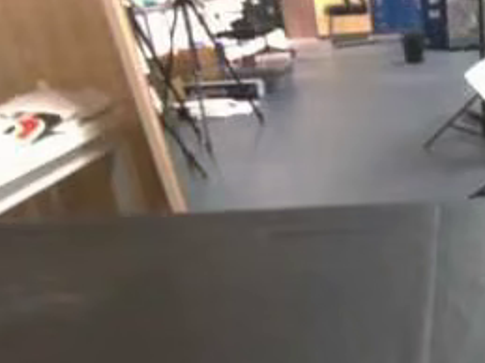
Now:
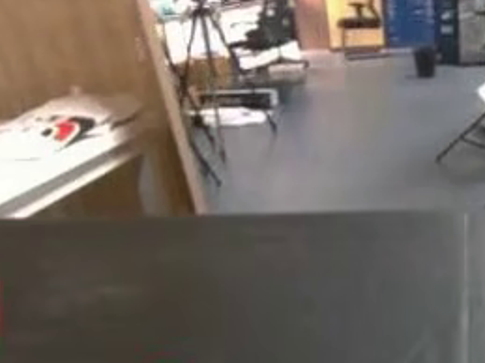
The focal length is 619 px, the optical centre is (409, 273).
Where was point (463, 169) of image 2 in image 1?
[452, 156]
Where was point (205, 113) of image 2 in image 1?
[190, 105]
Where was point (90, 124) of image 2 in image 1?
[56, 120]
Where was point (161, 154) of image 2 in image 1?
[134, 150]
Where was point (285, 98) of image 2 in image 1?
[272, 88]
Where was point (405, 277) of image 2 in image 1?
[368, 277]
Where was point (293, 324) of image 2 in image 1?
[246, 331]
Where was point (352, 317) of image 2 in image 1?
[310, 322]
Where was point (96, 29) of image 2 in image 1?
[64, 21]
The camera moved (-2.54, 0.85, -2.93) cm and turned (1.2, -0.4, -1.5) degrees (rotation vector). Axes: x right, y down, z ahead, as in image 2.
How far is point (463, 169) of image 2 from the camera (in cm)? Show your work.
Match in image 1: (452, 156)
Lens distortion: small
Corrected for the turn = (452, 156) rotated by (-1.2, 0.4, 1.5) degrees = (459, 171)
Disparity in x = 459 − 463 = -4 px, too small to triangulate
Depth ≈ 326.9 cm
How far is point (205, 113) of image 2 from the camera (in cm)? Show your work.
Match in image 1: (190, 105)
Lens distortion: small
Corrected for the turn = (190, 105) rotated by (-1.2, 0.4, 1.5) degrees = (200, 114)
Disparity in x = 200 − 205 = -5 px, too small to triangulate
Depth ≈ 453.4 cm
